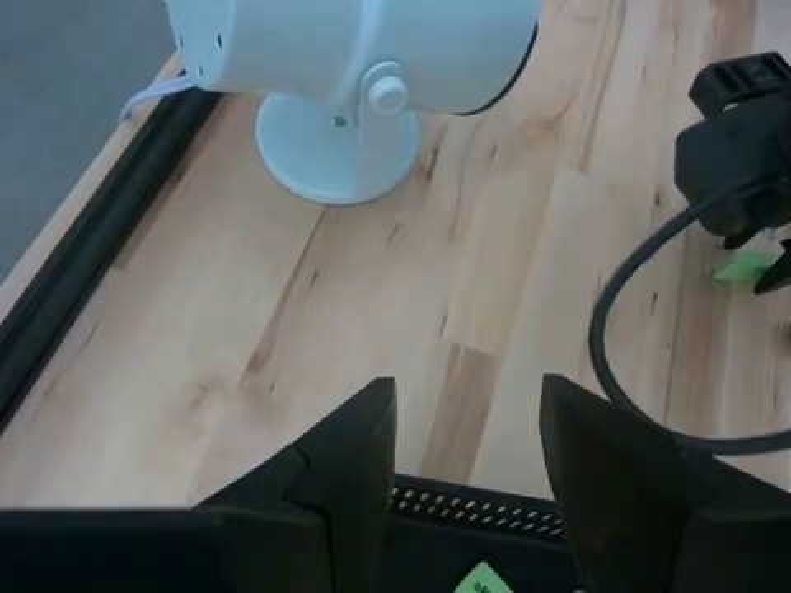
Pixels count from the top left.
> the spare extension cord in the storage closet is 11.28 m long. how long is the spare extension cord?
the spare extension cord is 11.28 m long.
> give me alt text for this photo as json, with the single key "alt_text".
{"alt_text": "a wrist camera view of dark gripper fingers over a light wooden tabletop, with a white rounded device on a round base and black equipment nearby"}
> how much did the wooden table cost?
i can't tell the table's price from a photo.
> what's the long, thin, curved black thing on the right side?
it looks like a black cable.
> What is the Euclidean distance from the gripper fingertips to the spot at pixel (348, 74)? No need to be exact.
The spot at pixel (348, 74) is 165 mm away.
